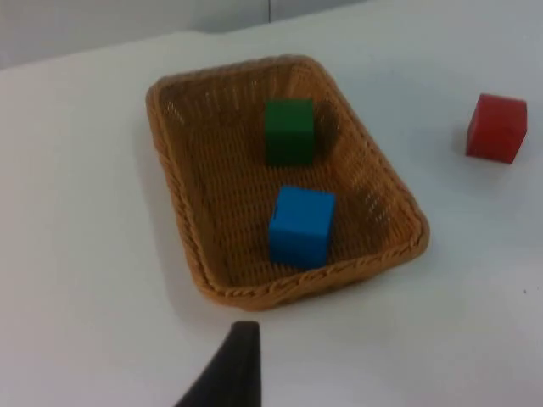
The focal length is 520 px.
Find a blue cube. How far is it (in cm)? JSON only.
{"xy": [300, 224], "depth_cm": 42.9}
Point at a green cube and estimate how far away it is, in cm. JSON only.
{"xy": [289, 131], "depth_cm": 50.6}
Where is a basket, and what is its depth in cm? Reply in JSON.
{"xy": [206, 114], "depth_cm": 57.8}
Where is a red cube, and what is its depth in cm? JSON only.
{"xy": [496, 131], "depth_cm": 53.3}
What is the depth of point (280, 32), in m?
0.735
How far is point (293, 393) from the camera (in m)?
0.399
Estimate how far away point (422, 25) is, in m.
0.746
